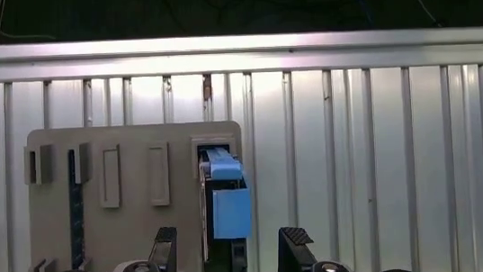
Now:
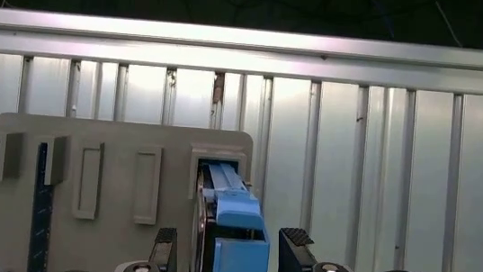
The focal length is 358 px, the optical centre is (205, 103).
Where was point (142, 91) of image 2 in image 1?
[144, 98]
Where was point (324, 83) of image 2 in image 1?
[293, 72]
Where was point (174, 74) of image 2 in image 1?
[169, 80]
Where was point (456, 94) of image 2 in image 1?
[403, 67]
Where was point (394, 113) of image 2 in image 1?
[354, 90]
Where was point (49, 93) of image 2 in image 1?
[68, 109]
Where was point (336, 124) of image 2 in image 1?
[308, 105]
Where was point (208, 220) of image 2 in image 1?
[206, 179]
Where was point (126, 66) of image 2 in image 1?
[128, 79]
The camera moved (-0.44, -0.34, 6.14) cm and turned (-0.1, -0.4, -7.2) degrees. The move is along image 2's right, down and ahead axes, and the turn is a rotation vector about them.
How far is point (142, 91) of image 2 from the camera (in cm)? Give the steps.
In image 1: (144, 98)
Lens distortion: small
Corrected for the turn = (144, 98) rotated by (0.1, 0.4, 7.2) degrees = (148, 90)
Parallax in x = 148 − 142 = 6 px, too small to triangulate
Depth by eye ≈ 29.4 cm
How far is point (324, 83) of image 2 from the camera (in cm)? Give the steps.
In image 1: (293, 72)
Lens distortion: small
Corrected for the turn = (293, 72) rotated by (0.1, 0.4, 7.2) degrees = (299, 83)
Parallax in x = 299 − 324 = -25 px
Pixels from centre = 299 − 205 = 94 px
Depth = (focal length × move right − pixels from centre × move ahead) ÷ parallax = (358 × (-0.44) − 94 × 6.14) ÷ (-25) = (-157.52 − 577.16) ÷ (-25) = -734.68 ÷ (-25) = 29.4 cm
